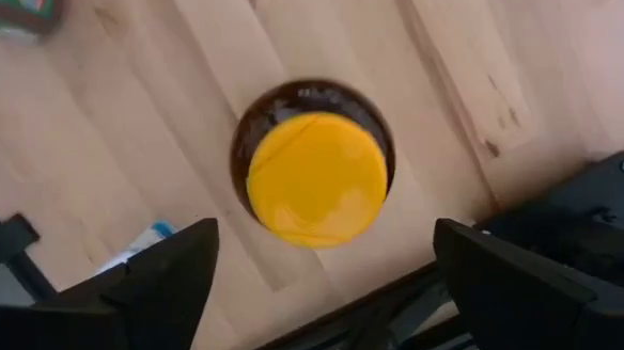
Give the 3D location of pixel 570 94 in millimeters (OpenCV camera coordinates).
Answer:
(182, -57, 252)

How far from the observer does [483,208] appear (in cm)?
26.9

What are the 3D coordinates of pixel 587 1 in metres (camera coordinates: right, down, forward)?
(0.183, -0.116, 0.237)

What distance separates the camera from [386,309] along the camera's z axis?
253mm

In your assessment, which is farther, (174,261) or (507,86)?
(507,86)

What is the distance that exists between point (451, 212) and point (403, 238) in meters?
0.04

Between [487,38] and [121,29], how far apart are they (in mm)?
247

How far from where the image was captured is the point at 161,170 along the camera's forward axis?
24.8 cm

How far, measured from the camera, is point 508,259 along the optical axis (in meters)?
0.08

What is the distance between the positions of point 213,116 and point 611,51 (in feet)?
0.92

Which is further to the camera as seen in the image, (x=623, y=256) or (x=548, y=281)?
(x=623, y=256)

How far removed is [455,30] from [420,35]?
24mm

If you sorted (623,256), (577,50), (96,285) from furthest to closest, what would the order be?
(577,50) → (623,256) → (96,285)

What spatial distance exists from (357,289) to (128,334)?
0.24 m

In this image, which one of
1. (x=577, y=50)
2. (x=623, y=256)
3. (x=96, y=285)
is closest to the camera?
(x=96, y=285)

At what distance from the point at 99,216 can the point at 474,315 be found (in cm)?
25.9

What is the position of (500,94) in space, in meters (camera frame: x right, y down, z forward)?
(0.133, -0.057, 0.249)

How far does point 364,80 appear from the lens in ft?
0.79

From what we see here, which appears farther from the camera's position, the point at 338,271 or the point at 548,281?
the point at 338,271

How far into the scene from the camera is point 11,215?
0.25 m

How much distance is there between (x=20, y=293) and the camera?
264 millimetres

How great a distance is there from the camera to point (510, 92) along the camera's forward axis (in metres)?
0.25

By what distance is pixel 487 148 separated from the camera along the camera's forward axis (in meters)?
0.26
